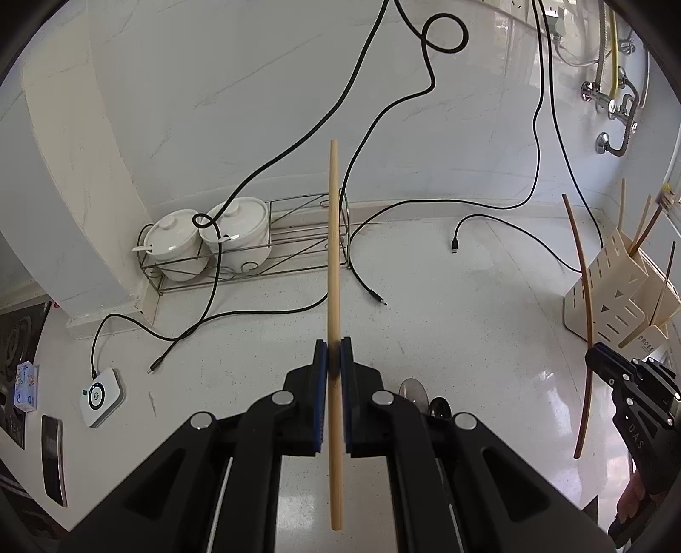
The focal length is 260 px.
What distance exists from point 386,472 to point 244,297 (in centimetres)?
28.6

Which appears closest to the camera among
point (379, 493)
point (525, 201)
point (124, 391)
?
point (379, 493)

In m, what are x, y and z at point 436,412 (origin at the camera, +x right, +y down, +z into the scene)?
(0.105, 0.134, 0.237)

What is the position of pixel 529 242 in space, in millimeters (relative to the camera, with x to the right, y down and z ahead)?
(387, -87, 417)

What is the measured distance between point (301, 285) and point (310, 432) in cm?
30.4

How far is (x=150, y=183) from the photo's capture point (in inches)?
12.36

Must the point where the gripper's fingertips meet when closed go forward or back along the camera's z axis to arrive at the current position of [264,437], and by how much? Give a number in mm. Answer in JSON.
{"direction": "back", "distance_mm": 73}

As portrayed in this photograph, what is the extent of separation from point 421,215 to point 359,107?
0.224m

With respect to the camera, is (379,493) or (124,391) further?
(124,391)

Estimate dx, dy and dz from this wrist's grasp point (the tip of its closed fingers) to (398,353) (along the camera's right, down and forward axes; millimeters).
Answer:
(74, 46, 168)

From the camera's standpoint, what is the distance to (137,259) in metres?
0.317

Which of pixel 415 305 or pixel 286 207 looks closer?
pixel 415 305

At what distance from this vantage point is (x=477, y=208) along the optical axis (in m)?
0.442

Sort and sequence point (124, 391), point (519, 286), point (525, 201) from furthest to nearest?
point (525, 201) > point (519, 286) > point (124, 391)

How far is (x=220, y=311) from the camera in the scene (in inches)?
13.29

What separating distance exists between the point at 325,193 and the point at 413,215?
0.165m

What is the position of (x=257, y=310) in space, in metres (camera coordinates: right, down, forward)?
(-0.106, 0.033, 0.339)

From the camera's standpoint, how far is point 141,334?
0.311 metres

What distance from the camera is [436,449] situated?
6.0 cm

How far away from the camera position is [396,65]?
0.241 m

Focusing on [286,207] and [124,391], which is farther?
[286,207]

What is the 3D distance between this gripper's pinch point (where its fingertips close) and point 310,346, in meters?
0.183

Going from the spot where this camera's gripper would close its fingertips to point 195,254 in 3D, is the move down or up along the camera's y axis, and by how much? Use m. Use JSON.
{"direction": "up", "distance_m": 0.077}

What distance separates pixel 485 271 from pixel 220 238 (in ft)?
1.284

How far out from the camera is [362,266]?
383mm

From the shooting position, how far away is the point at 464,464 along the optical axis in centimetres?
4.7

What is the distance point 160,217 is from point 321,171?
0.289 metres
